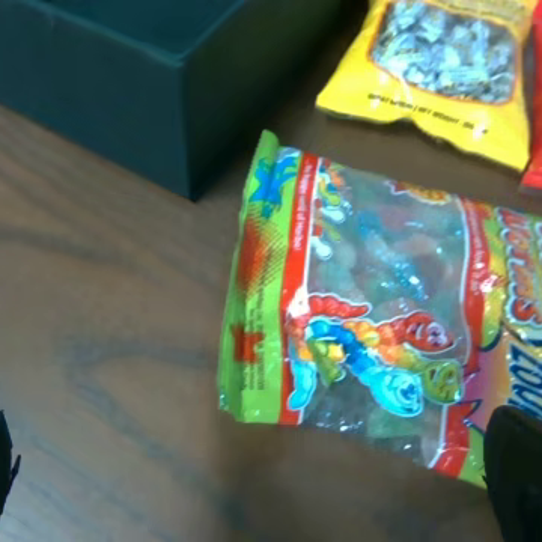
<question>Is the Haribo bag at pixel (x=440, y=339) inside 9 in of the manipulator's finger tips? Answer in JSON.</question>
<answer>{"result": true}</answer>
